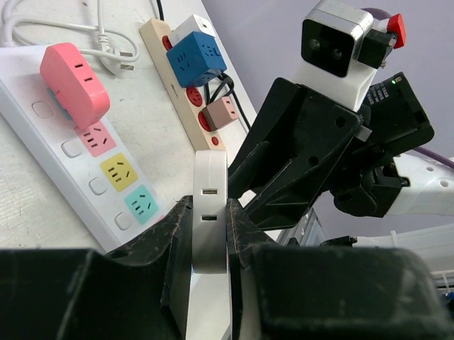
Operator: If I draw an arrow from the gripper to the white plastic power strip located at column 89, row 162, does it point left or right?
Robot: left
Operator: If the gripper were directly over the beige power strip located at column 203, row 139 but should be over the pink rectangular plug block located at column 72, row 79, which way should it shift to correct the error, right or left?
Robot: left
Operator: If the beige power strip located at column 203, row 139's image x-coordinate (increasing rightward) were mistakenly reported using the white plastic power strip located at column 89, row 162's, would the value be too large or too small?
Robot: too small
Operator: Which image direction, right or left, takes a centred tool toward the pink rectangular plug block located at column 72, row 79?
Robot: left
